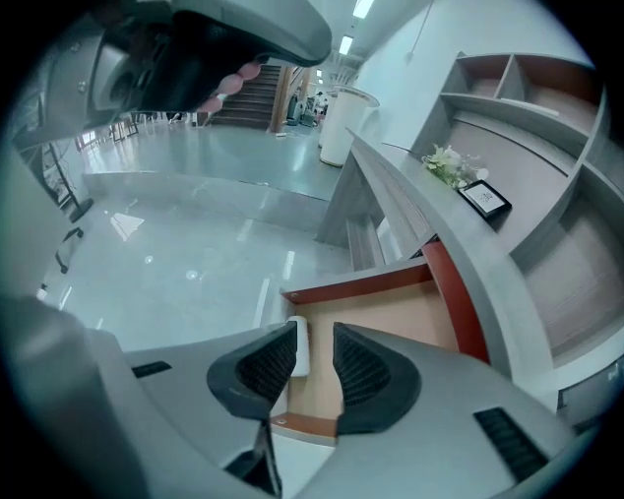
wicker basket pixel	no wicker basket in this image
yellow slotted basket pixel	not in frame
depth reading for the desk drawer at pixel (401, 321)	0.175 meters
